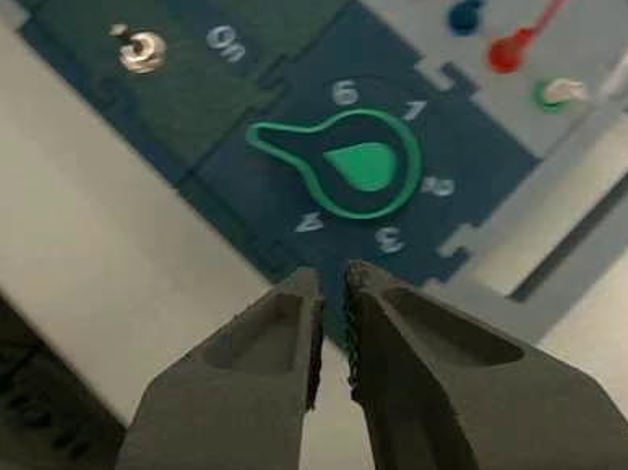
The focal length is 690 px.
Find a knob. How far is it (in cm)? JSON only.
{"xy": [346, 162], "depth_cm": 25.7}
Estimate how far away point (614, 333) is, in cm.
34.6
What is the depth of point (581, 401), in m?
0.078
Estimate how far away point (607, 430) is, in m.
0.073
